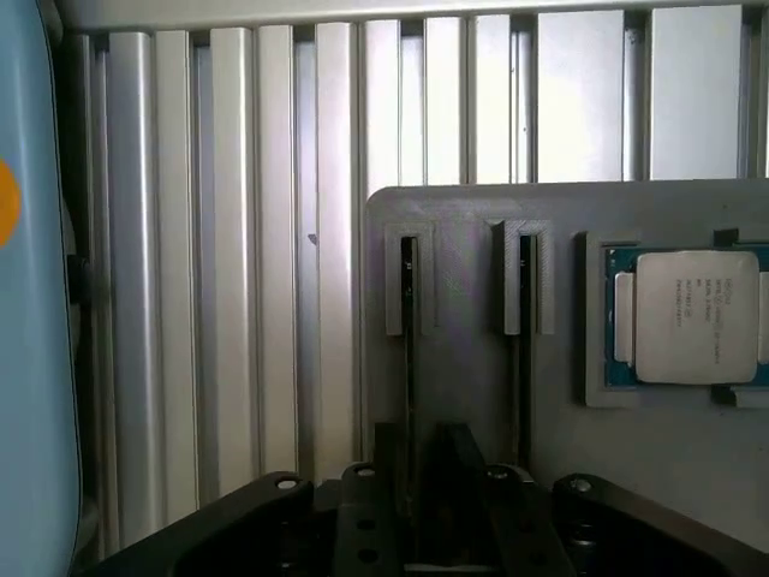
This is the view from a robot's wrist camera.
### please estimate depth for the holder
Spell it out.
Seventeen centimetres

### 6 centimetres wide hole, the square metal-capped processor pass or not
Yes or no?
Yes

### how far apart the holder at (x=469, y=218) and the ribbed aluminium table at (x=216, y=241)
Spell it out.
Ten centimetres

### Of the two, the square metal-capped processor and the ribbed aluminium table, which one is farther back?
The ribbed aluminium table

